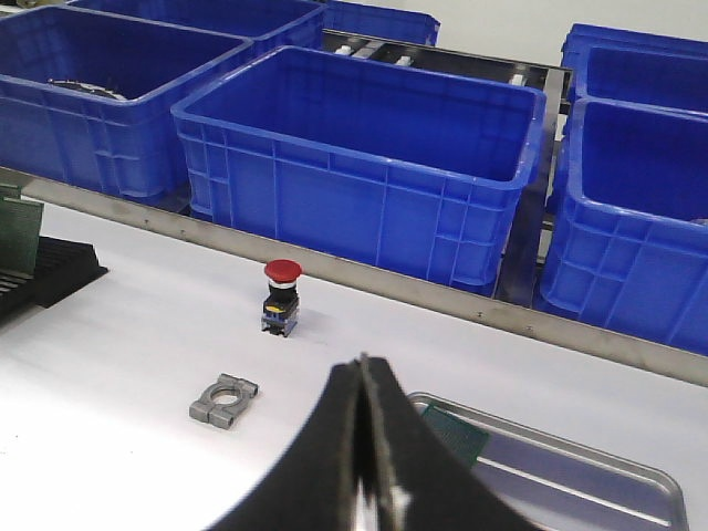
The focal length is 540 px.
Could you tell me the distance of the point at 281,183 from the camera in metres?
0.654

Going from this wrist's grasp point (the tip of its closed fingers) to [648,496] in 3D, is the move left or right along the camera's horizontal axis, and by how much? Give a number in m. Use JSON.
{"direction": "right", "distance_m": 0.241}

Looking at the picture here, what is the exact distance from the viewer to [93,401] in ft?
1.570

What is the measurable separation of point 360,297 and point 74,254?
0.331 m

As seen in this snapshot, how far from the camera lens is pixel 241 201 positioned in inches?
27.34

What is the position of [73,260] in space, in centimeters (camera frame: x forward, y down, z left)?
(61.5, 0.9, 31.1)

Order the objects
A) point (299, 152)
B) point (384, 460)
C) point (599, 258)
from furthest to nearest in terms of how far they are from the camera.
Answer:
point (299, 152)
point (599, 258)
point (384, 460)

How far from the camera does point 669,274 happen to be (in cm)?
55.0

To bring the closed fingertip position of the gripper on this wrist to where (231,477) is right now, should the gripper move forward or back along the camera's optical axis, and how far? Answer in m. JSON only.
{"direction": "forward", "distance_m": 0.309}

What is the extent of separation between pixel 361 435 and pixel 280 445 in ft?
1.295

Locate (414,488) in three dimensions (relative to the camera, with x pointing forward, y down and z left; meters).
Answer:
(0.069, 0.030, -0.008)

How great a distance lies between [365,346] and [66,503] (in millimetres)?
301

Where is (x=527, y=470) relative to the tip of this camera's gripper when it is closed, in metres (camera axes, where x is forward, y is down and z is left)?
(0.344, 0.151, -0.145)

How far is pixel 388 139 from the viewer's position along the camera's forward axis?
89.7 centimetres

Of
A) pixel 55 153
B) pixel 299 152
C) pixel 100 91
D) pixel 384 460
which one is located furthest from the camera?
pixel 100 91

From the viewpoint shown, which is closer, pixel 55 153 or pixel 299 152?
pixel 299 152

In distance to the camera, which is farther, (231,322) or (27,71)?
(27,71)

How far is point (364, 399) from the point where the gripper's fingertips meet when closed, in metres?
0.023

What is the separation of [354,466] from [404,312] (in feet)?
1.882

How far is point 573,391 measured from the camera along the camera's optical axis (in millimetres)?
559

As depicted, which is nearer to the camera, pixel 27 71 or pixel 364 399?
pixel 364 399

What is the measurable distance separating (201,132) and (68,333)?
267 mm

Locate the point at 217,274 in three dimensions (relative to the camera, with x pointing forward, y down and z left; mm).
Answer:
(679, 28, 166)

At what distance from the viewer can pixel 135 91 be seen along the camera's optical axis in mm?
1034

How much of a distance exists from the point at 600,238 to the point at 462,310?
0.568ft

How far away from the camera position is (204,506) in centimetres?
40.2

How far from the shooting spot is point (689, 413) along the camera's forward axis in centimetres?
54.8
